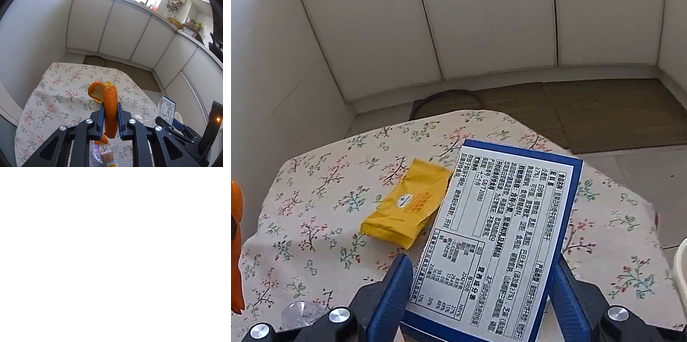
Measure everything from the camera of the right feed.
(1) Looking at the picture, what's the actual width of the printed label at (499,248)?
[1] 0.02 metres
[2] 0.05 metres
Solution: 2
